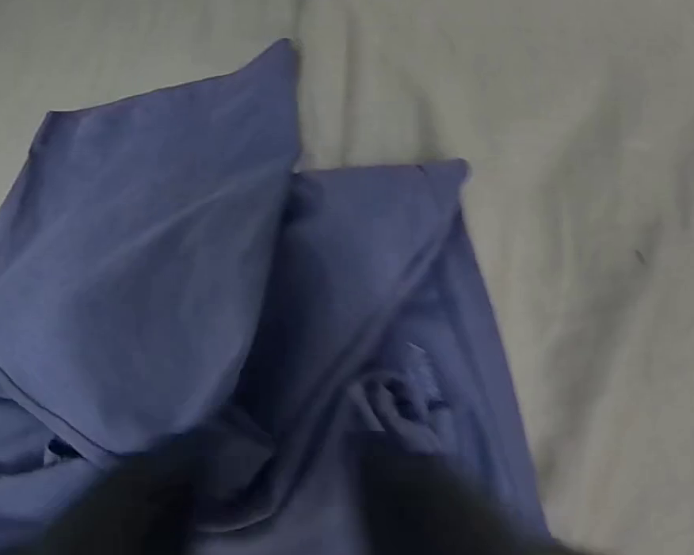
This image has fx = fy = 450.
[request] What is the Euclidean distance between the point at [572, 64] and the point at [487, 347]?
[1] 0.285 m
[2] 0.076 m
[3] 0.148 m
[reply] [3]
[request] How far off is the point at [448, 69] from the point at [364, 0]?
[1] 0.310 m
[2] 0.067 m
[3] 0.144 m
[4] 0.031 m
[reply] [2]
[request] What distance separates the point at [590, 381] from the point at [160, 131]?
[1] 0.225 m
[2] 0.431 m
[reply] [1]
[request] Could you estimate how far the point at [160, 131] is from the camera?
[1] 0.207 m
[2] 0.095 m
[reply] [1]
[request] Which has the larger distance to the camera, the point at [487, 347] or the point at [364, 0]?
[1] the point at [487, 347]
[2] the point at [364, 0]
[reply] [2]
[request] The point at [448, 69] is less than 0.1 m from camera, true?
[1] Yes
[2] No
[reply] [2]
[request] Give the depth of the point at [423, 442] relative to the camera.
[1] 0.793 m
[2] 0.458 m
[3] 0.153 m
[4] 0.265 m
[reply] [3]
